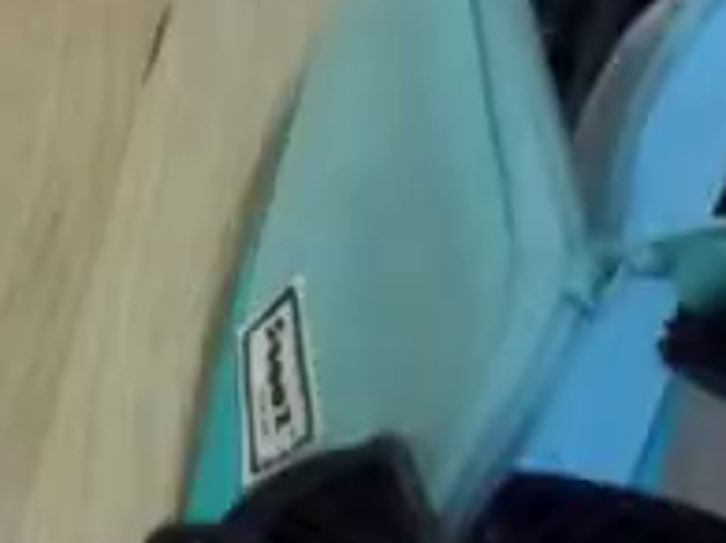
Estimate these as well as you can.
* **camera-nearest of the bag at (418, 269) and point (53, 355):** The bag at (418, 269).
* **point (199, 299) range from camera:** 297mm.
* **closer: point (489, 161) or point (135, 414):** Point (489, 161).
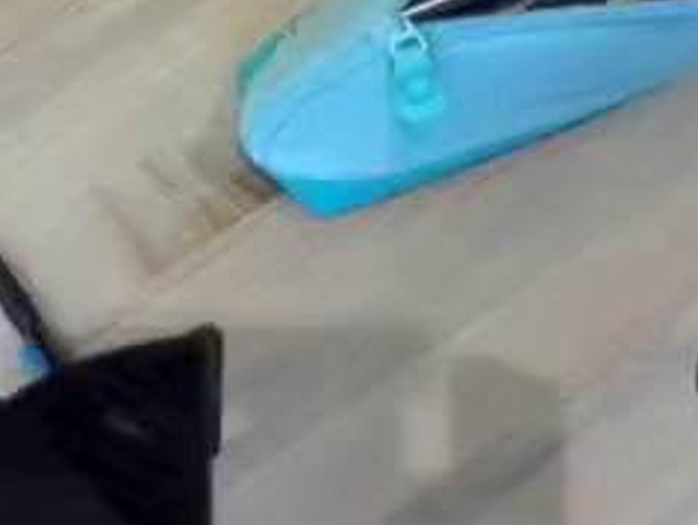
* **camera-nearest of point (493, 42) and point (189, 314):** Point (493, 42).
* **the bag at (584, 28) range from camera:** 391mm.
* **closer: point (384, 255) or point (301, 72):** Point (301, 72).
